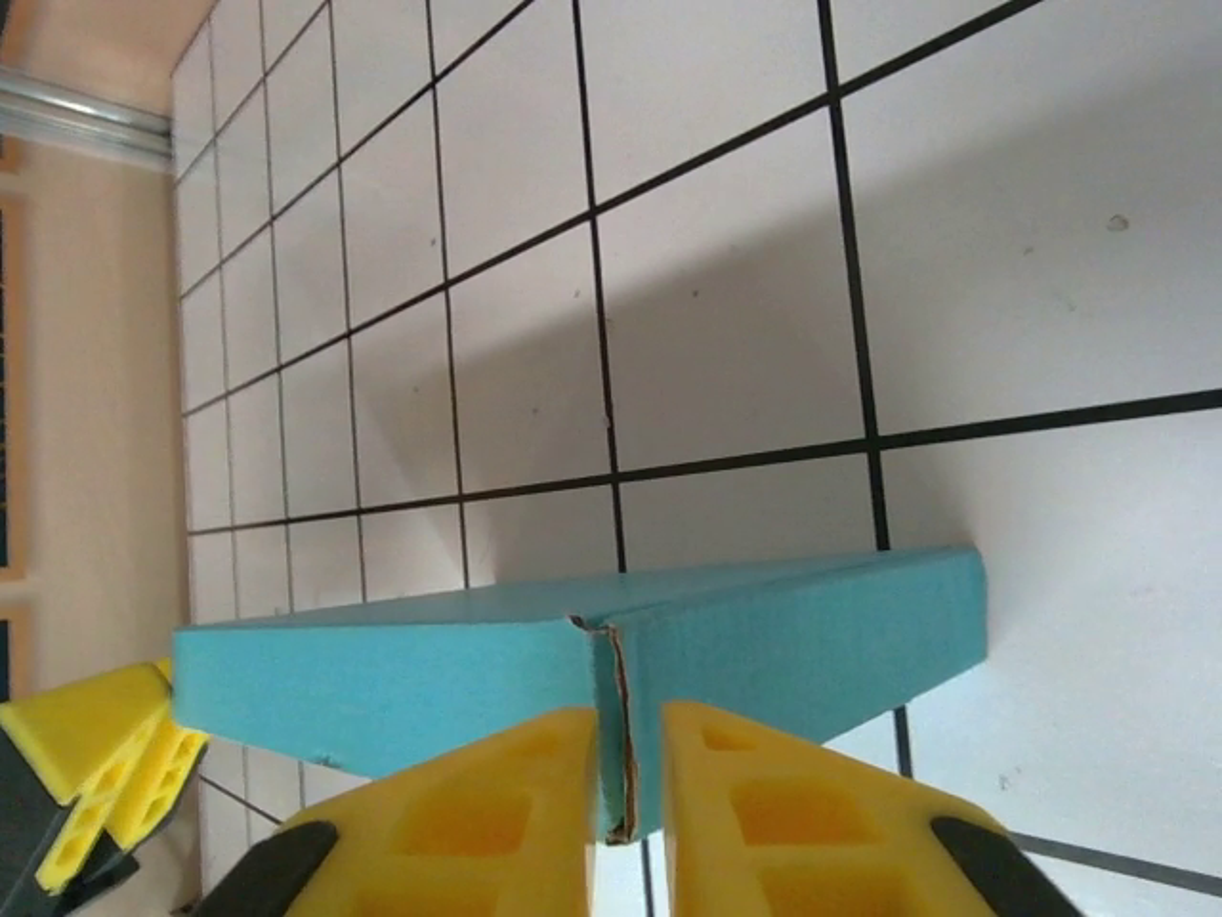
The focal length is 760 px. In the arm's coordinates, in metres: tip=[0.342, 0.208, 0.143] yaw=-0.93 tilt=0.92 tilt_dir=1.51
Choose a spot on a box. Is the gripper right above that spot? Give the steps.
Box: pixel (382, 679)
Going straight down, the gripper lands at: (793, 693)
Error right in the image ≈ -0.059 m
Error up in the image ≈ 0.001 m
Image right, in the arm's axes = (cos(yaw), sin(yaw)) = (cos(-0.93), sin(-0.93)) = (0.598, -0.802)
Image up, in the arm's axes = (-sin(yaw), cos(yaw)) = (0.802, 0.598)
Move = error right × image right + error up × image up = -0.059 × (0.598, -0.802) + 0.001 × (0.802, 0.598) = (-0.034, 0.048) m
Goal = tip + move = (0.342, 0.208) + (-0.034, 0.048) = (0.308, 0.256) m
Distance to move = √((-0.034)² + 0.048²) = 0.059 m
Lined up (within 0.02 m)? 0.059 ≥ 0.02, so no
